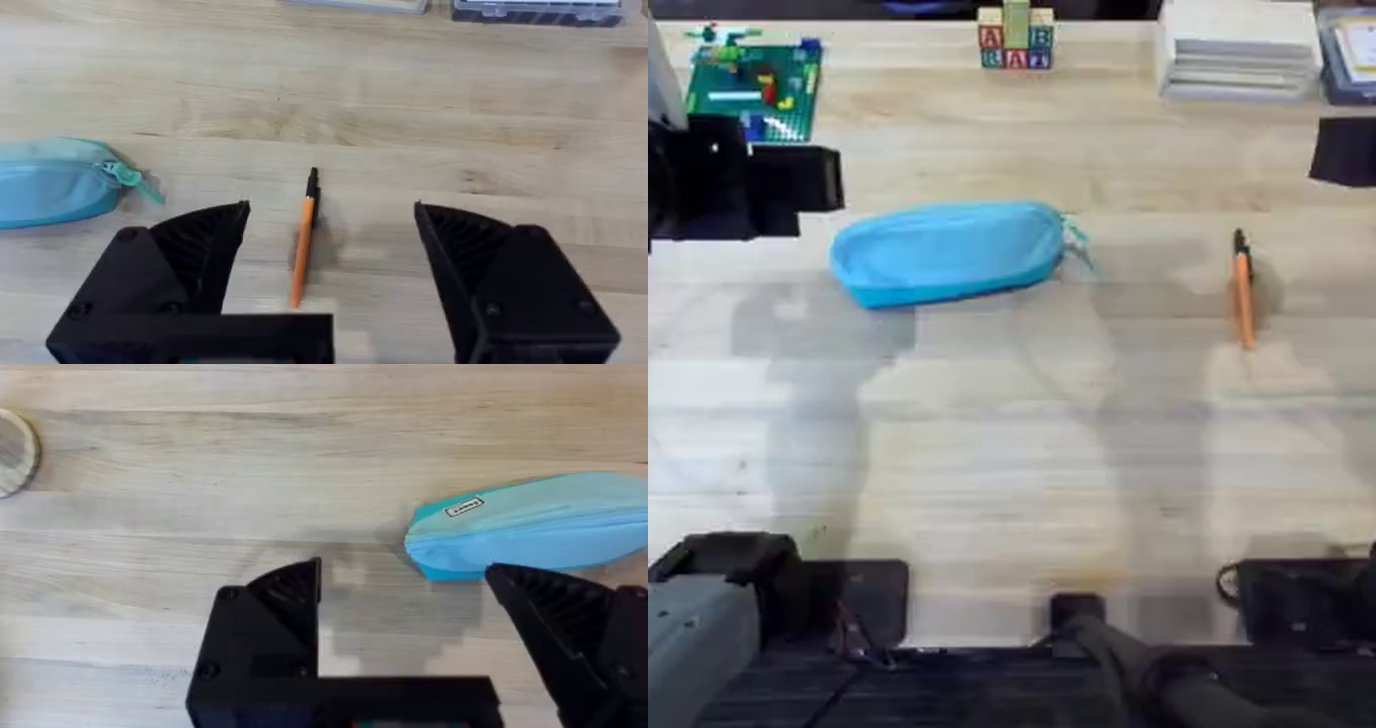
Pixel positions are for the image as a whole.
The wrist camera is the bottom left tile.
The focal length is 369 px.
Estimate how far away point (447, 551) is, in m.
0.316
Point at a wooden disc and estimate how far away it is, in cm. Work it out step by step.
Position in the image: (15, 454)
Edges: (20, 415), (20, 491)
Span in pixels = 491 - 415 = 76 px
True span ~ 9.1 cm
Distance from the camera = focal length * true span / span in pixels = 369 * 9.1 / 76 = 44.2 cm
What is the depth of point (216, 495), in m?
0.404
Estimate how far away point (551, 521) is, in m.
0.290
